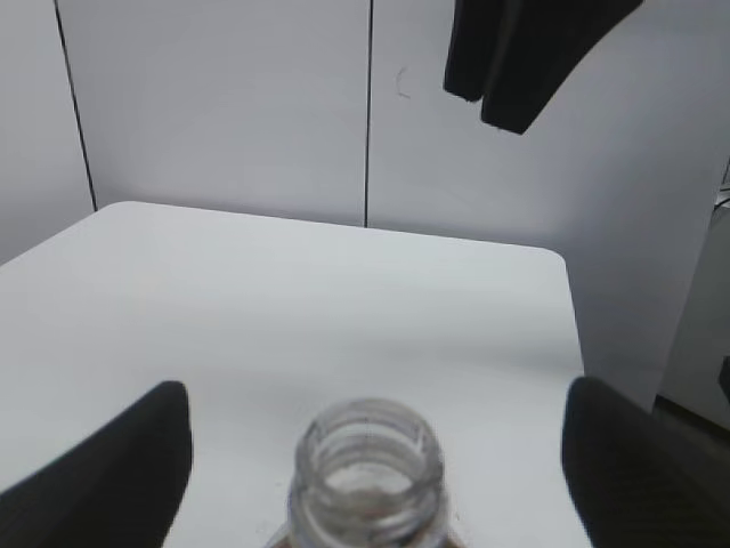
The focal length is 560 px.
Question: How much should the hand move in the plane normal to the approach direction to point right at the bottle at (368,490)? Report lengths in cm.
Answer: Move 0.1 centimetres to the left and 16.4 centimetres down.

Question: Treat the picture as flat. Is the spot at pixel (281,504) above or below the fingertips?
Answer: In the picture, the spot at pixel (281,504) is below the fingertips.

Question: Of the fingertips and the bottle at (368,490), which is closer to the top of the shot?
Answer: The fingertips are nearer the top of the shot than the bottle at (368,490).

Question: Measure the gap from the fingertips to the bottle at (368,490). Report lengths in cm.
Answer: About 22.3 centimetres straight-line.

